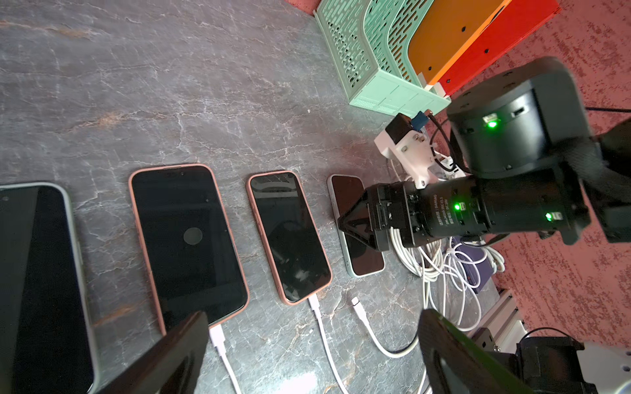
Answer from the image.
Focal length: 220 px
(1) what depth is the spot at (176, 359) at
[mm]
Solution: 76
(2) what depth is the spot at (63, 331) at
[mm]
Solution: 150
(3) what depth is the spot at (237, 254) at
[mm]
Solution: 231
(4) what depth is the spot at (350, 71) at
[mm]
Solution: 474
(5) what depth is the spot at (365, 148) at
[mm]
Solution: 457
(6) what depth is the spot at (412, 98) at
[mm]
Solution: 533
